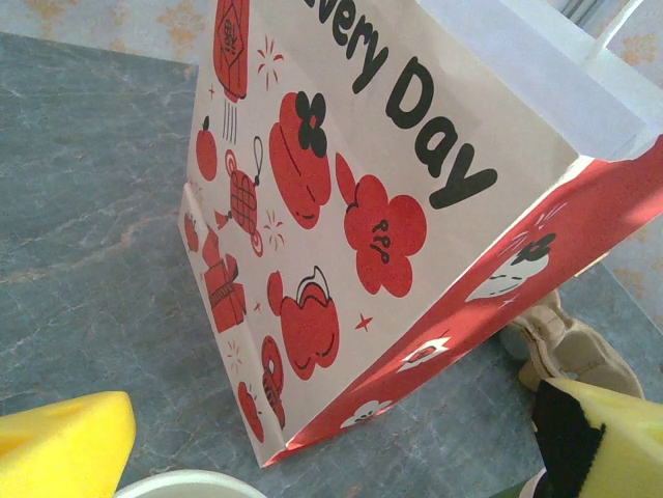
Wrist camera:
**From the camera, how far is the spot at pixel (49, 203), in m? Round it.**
Roughly 0.32 meters.

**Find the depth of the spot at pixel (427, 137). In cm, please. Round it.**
The depth is 11 centimeters.

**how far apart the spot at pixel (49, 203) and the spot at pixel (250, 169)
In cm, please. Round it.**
That's roughly 21 centimeters.

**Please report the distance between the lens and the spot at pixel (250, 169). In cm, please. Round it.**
Approximately 22 centimeters.

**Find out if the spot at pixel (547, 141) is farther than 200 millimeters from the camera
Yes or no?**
No.

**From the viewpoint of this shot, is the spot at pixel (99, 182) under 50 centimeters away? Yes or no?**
Yes.

